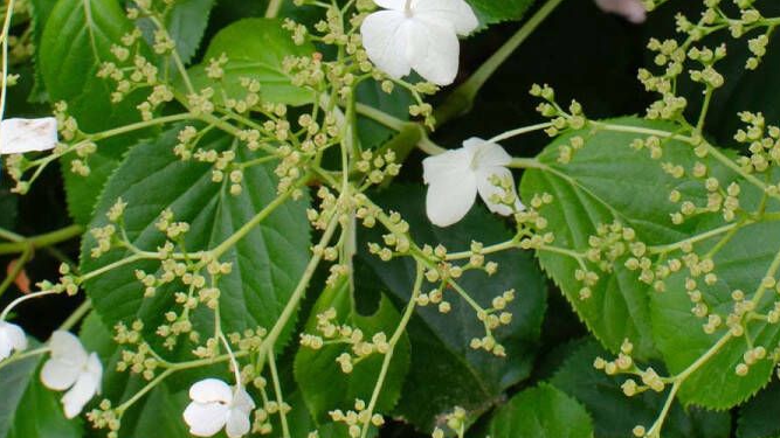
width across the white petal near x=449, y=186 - 1.2 centimetres
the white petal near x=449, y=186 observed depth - 46.2 centimetres
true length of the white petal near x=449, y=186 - 1.9 centimetres
